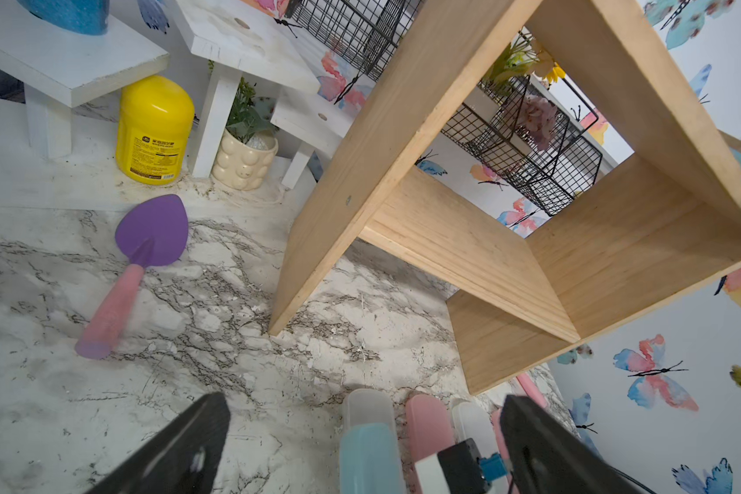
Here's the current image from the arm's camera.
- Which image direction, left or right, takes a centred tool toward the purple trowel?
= left
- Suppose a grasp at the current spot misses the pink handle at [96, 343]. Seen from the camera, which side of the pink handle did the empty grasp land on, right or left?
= right
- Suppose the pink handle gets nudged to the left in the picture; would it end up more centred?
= no
